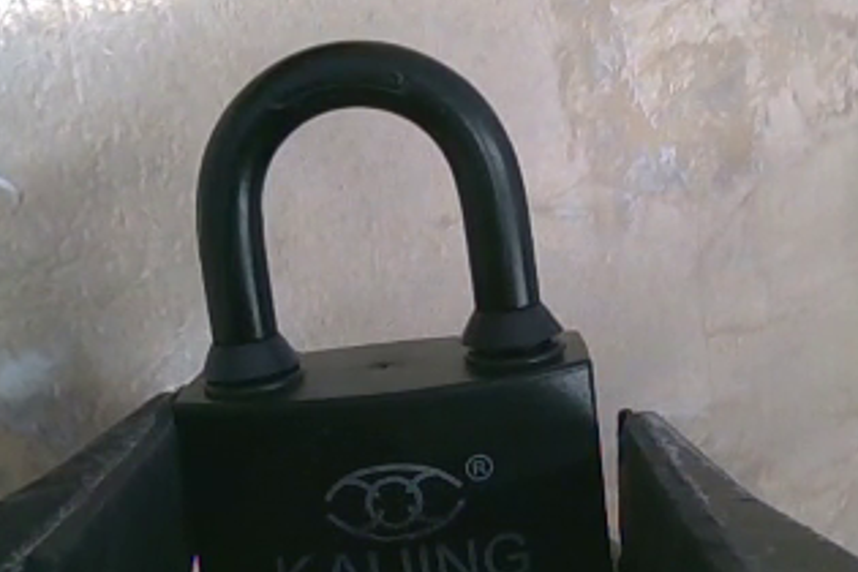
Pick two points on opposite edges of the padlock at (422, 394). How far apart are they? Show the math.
Real size: about 5.0 cm
Opposite edges: (179, 425), (592, 373)
Size in the image = sqrt((592 - 179)^2 + (425 - 373)^2) = 416 px
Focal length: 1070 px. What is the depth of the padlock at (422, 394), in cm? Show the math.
Depth = focal length * real size / size in the image = 1070 * 5.0 / 416 = 12.9 cm
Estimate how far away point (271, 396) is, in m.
0.129
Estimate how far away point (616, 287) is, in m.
0.267
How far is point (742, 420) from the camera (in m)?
0.301
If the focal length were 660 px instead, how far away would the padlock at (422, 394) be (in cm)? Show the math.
Depth = focal length * real size / size in the image = 660 * 5.0 / 416 = 7.9 cm
